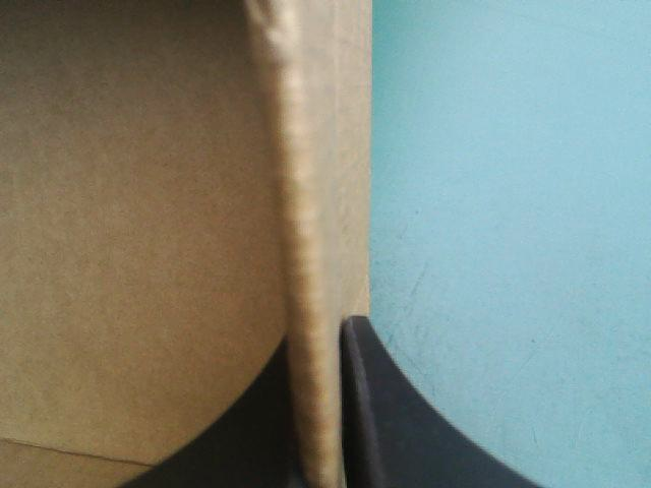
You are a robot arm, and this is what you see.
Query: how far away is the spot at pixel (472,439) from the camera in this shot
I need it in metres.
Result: 0.301
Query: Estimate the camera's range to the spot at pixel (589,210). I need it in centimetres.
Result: 34.7
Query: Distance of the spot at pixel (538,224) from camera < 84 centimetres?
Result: Yes.
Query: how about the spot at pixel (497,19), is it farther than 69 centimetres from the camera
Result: No.
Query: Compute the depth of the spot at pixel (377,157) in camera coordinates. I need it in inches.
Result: 14.8
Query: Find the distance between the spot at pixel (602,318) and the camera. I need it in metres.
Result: 0.320
